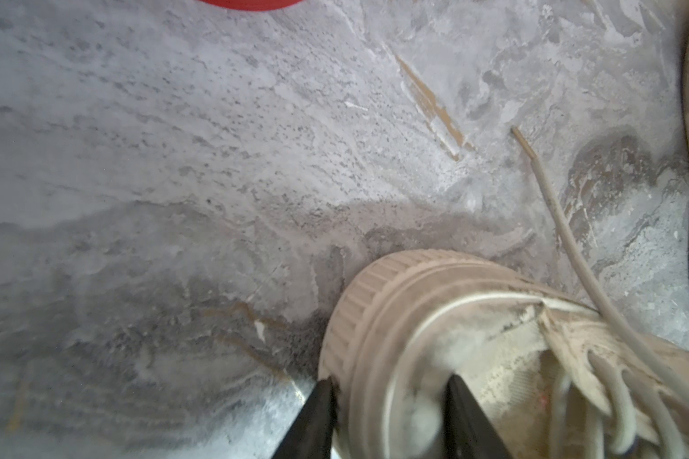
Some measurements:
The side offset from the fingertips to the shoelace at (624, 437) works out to 7 cm right.
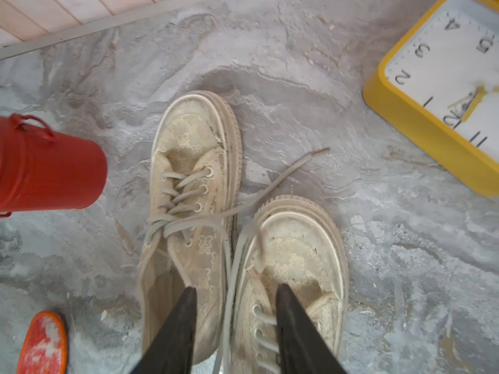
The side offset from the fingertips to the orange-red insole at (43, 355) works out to 26 cm left.
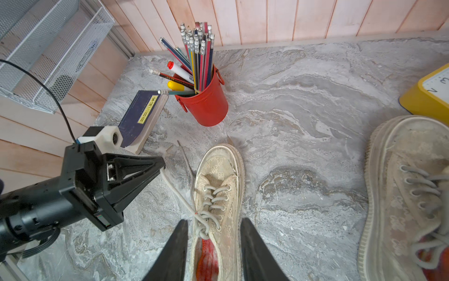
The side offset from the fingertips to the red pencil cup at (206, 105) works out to 2 cm left.
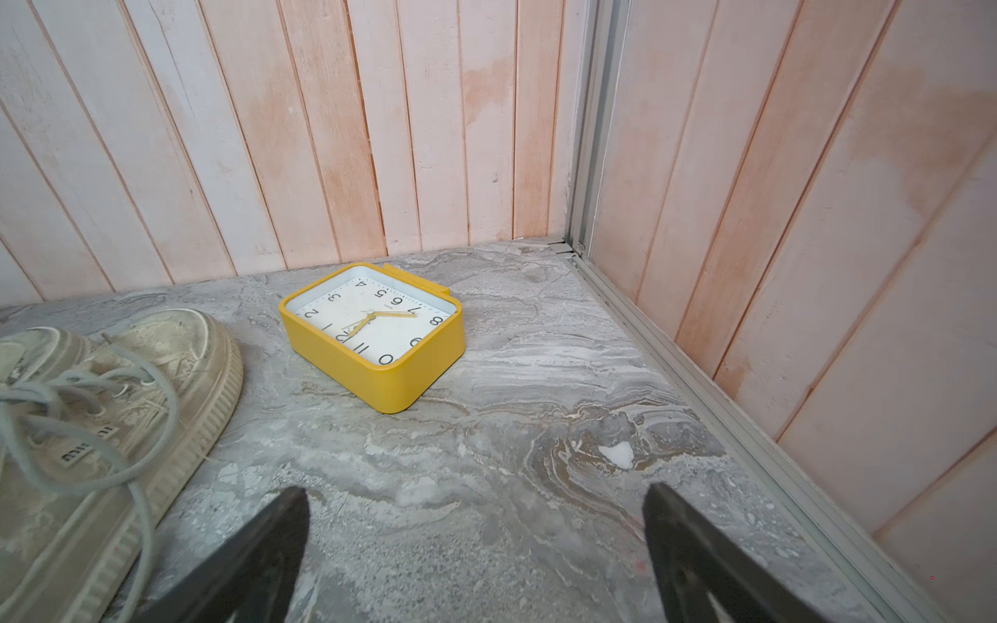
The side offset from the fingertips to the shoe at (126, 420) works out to 21 cm left.
